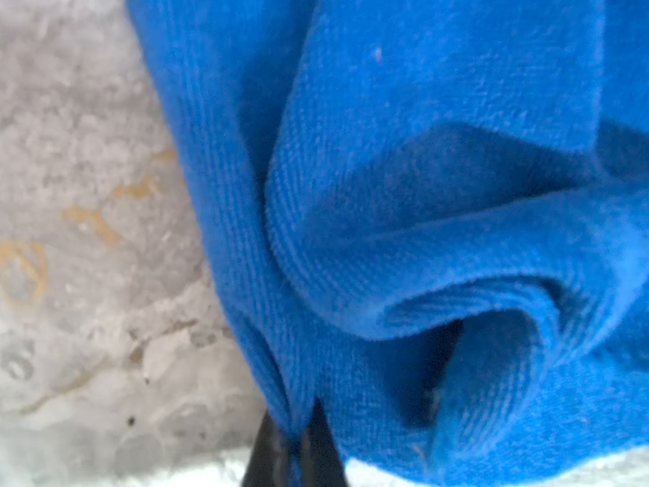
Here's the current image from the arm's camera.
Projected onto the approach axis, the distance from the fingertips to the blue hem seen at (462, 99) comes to 0.014 m.
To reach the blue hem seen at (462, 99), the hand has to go right.
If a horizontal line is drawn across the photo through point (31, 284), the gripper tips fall below it.
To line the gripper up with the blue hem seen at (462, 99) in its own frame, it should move 0.035 m right and 0.073 m up.
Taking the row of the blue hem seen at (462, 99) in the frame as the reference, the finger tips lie below it.
